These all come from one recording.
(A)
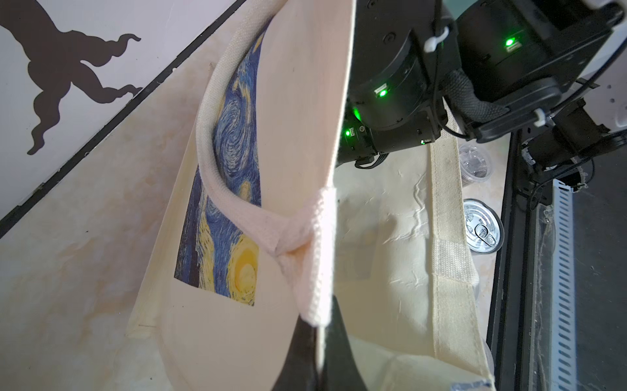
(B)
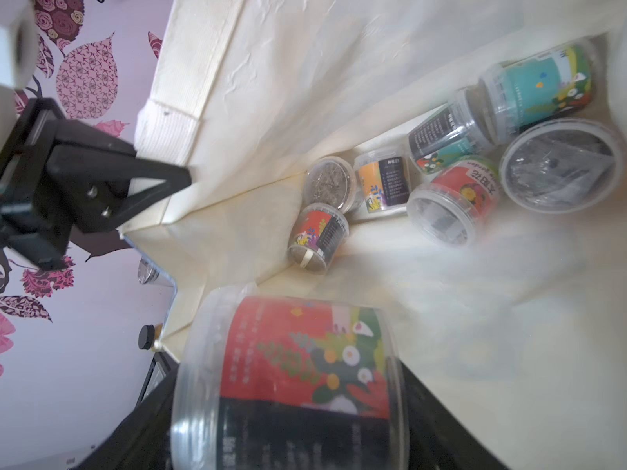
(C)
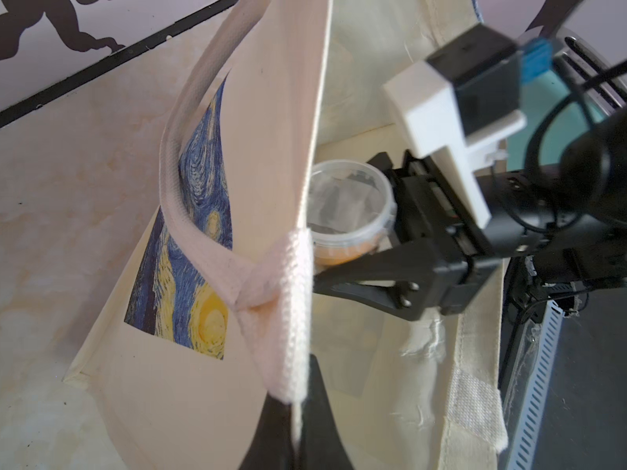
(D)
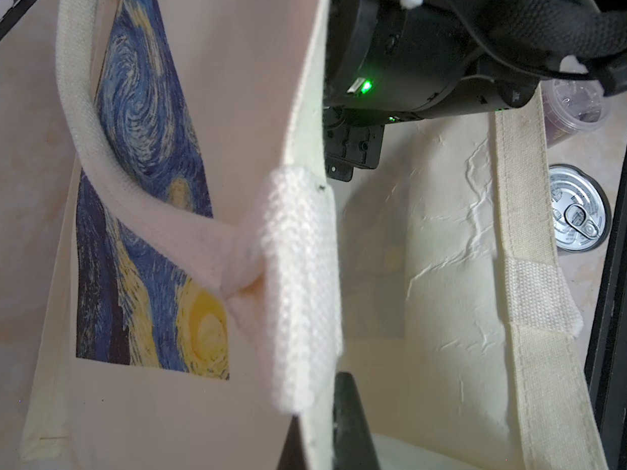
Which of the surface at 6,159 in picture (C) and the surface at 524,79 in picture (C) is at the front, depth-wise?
surface at 524,79 in picture (C)
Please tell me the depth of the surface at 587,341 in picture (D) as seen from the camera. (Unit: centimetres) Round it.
34
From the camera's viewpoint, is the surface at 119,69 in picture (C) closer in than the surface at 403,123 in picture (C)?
No
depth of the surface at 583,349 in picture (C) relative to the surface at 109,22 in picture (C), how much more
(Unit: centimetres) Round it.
17
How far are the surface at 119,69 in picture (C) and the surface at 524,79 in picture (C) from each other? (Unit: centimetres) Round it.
49
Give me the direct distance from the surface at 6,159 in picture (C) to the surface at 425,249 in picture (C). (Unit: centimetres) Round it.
47
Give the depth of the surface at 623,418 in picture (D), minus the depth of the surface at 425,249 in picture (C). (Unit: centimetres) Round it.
17
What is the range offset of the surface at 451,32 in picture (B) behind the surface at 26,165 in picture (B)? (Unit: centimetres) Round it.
6
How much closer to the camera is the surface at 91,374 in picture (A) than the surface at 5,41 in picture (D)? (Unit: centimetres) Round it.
10
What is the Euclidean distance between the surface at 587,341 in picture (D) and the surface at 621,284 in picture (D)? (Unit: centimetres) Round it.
7
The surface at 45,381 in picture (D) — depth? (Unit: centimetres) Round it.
30
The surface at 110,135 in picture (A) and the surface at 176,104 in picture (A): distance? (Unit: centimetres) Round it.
12
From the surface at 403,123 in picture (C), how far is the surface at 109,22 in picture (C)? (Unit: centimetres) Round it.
50
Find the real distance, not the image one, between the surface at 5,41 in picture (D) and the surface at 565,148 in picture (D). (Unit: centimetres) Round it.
65
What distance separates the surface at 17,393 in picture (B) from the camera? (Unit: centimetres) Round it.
50
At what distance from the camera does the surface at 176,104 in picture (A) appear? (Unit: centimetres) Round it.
43
